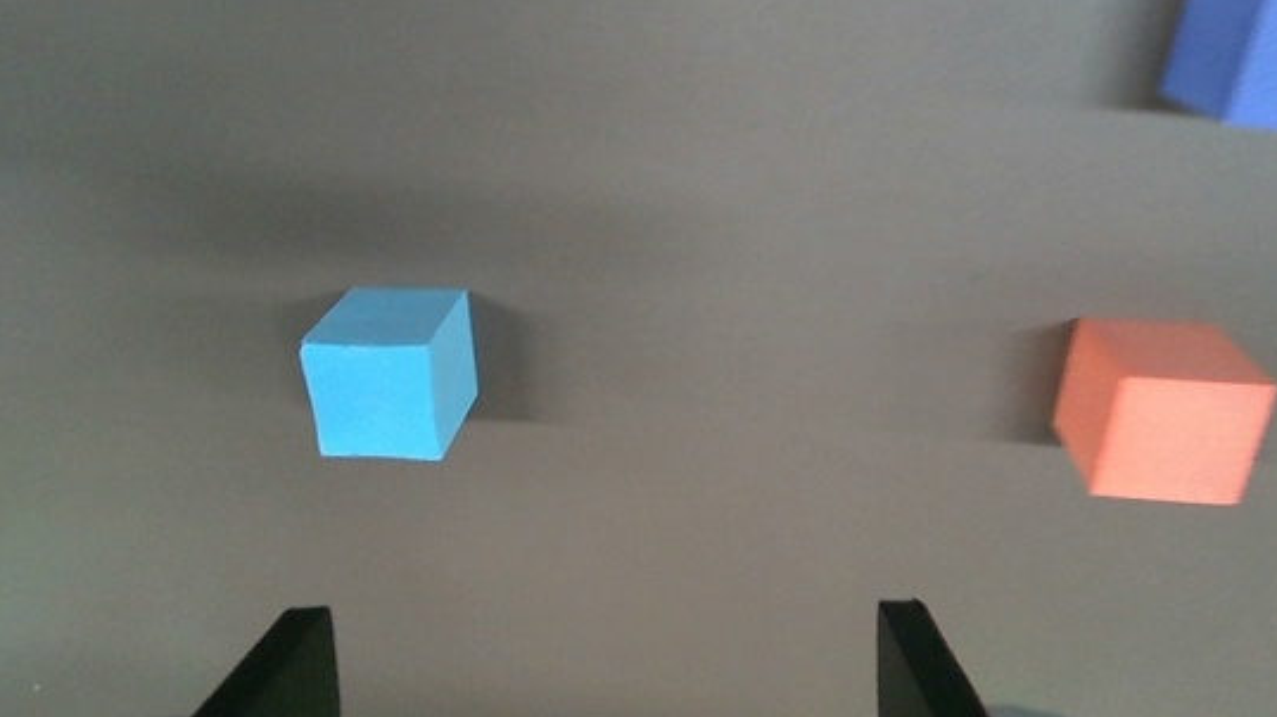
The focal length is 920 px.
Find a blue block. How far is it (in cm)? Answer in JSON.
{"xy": [390, 371], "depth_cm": 40.6}
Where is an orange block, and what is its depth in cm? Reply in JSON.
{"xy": [1161, 409], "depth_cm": 38.2}
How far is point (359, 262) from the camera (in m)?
0.454
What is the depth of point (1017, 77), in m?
0.389
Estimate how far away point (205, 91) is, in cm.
42.3
